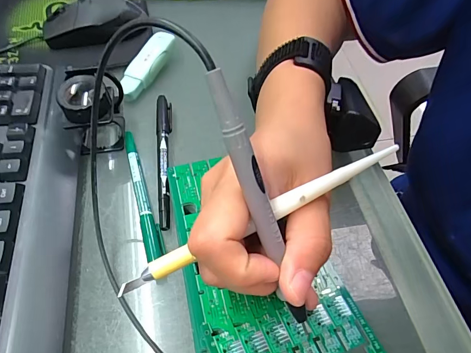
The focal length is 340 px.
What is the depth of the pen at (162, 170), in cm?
28.8
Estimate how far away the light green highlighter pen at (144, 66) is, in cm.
34.5
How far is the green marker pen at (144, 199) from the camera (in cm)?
27.3
